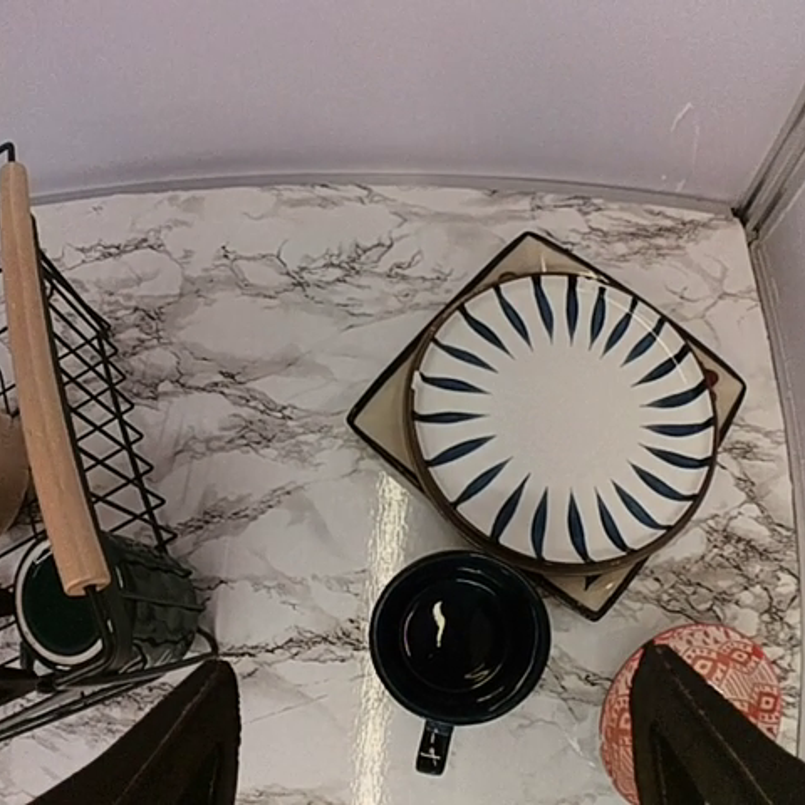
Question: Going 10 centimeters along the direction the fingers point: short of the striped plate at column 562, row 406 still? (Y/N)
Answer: Y

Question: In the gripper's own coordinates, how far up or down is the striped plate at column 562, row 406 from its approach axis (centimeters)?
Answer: down by 7.9 centimeters

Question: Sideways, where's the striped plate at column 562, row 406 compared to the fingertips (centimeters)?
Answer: right by 9.1 centimeters

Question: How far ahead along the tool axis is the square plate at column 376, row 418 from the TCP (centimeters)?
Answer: 27.5 centimeters

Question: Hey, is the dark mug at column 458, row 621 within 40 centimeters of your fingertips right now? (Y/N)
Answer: Y

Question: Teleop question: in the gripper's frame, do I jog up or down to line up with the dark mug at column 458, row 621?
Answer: down

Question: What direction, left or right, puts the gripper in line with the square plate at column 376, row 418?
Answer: left

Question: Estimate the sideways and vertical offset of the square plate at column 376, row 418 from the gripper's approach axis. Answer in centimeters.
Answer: left by 3.0 centimeters, down by 9.0 centimeters

